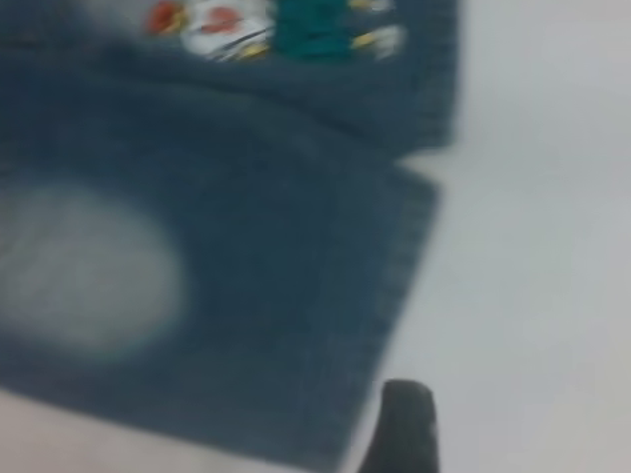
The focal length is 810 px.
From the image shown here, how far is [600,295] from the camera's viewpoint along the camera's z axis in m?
0.441

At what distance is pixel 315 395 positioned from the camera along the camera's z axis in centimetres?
44.6

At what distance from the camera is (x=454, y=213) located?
1.530 ft

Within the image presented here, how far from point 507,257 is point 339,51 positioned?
16.8 cm

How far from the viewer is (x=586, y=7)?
19.48 inches

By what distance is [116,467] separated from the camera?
18.09 inches

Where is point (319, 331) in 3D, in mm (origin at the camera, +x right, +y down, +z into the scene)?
(2, 53, 455)

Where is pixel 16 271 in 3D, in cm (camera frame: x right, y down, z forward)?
(-18.1, 2.1, 50.3)

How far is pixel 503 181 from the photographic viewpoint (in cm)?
46.8

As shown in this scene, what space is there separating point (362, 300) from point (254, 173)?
3.95 inches

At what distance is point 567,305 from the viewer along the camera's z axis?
0.442 meters

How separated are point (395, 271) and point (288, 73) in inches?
5.67

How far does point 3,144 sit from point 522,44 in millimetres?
331

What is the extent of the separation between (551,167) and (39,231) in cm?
31.0

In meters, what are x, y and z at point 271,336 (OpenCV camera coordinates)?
(-0.025, 0.056, 0.459)

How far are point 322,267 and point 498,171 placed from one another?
117 mm

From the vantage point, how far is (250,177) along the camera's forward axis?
48.3 cm

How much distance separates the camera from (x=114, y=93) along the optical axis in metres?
0.515
